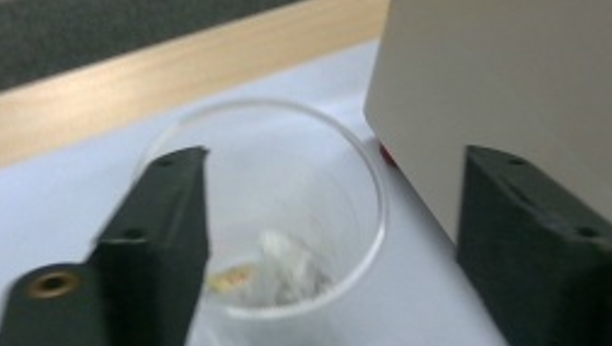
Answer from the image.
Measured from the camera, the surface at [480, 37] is 7 in away.
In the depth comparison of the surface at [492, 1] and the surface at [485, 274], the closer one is the surface at [485, 274].
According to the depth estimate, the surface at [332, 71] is 12 in from the camera.
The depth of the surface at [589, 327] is 3 in.
